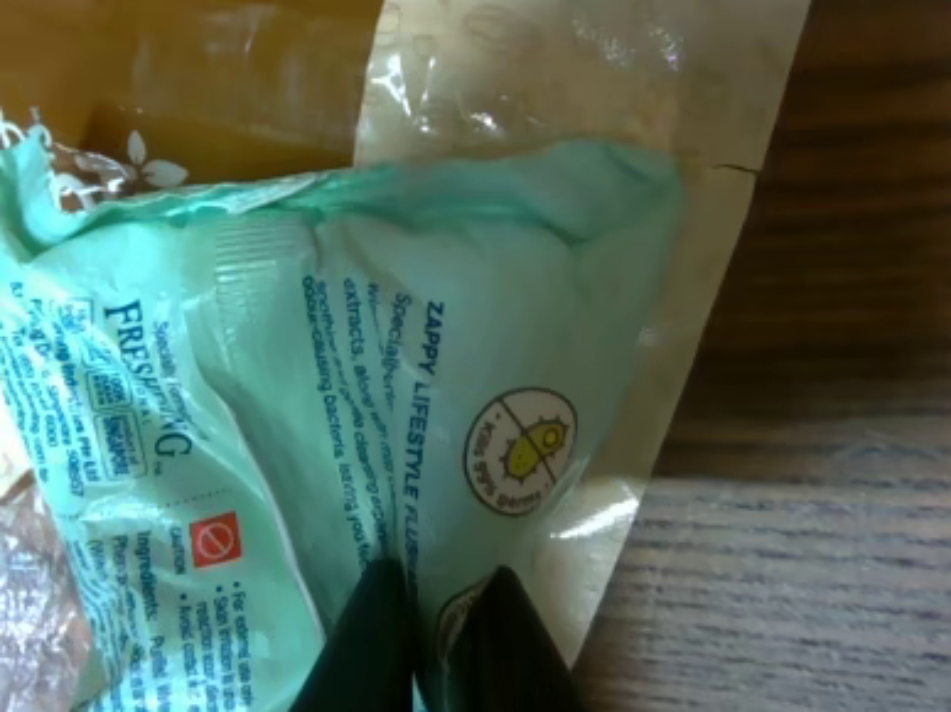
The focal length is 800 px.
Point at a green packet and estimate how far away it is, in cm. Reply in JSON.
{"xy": [315, 354], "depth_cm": 7.7}
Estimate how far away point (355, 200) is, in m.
0.078
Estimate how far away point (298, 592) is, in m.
0.083
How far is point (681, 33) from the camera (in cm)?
8.1
